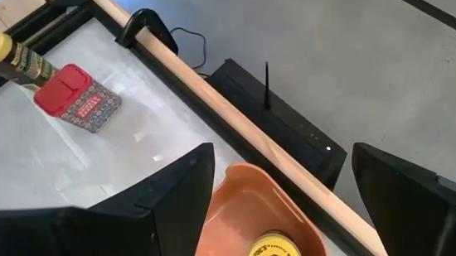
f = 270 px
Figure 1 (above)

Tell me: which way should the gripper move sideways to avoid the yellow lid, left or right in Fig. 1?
right
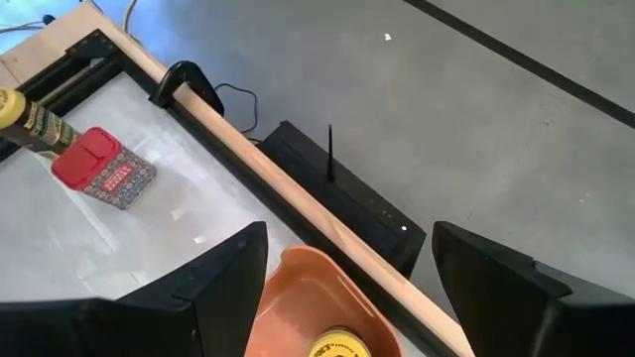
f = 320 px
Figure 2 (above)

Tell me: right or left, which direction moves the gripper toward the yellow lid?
left
